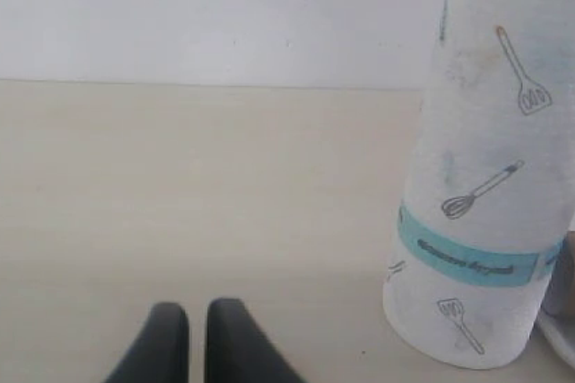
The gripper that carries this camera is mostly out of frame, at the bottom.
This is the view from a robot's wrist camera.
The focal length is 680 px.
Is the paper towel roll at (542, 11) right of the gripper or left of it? Right, judging by the image.
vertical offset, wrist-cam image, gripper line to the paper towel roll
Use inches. 1.8 inches up in the tool frame.
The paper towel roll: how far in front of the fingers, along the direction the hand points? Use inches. 7.0 inches or so.
